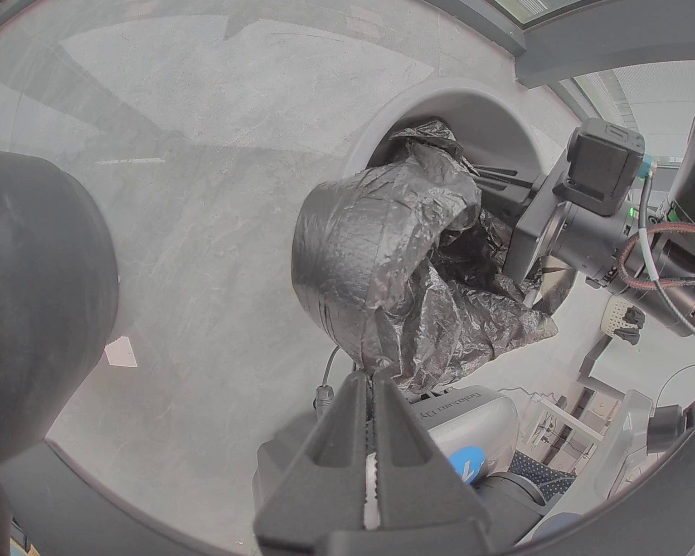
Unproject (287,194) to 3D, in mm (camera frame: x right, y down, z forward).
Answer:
(-87, -117, 314)

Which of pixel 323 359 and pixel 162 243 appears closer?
pixel 162 243

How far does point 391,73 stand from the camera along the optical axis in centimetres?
29.3

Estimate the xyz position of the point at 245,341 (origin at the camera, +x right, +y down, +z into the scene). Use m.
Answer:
(-0.162, 0.103, 0.356)

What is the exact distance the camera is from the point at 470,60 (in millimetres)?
321

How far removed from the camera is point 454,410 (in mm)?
275

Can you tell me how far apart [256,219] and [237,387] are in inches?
11.25

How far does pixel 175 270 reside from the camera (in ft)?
0.958

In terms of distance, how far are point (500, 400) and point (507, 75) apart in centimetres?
70.7

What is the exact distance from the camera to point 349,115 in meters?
0.302

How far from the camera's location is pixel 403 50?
11.06 inches

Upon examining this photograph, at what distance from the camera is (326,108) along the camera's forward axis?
29.0 cm

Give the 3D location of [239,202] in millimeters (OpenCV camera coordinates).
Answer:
(-151, -102, 297)

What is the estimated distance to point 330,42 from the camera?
25.3 centimetres

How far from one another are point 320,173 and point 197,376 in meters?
0.381

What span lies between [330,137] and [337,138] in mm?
11

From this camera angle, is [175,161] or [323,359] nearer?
[175,161]

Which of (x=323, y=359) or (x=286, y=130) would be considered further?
(x=323, y=359)

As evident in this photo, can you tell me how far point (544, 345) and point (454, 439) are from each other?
39.49 inches

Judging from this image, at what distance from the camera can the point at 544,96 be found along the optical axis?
433mm

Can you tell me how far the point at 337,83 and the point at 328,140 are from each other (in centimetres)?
9.4
